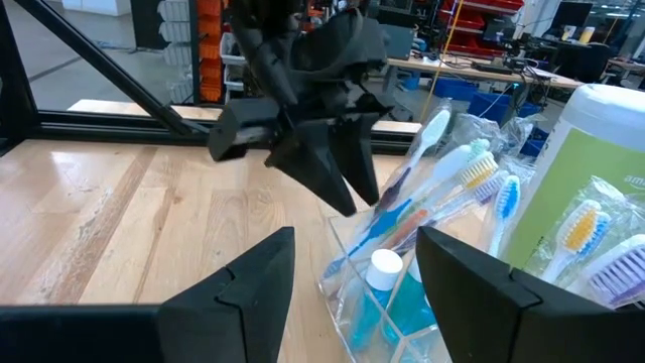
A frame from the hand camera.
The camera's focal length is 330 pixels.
Input: Which is closest to the camera between the spot at <263, 348> and the spot at <101, 122>?
Output: spot at <263, 348>
Input: How much distance separates the camera from the spot at <218, 247>? [cm] Digits only.
Output: 35
Input: Which is closer to the camera if you compare the spot at <592, 212> and the spot at <134, 147>?
Output: spot at <592, 212>
Input: At what distance from the camera does the spot at <92, 214> appear? [cm] Digits only.
Output: 37
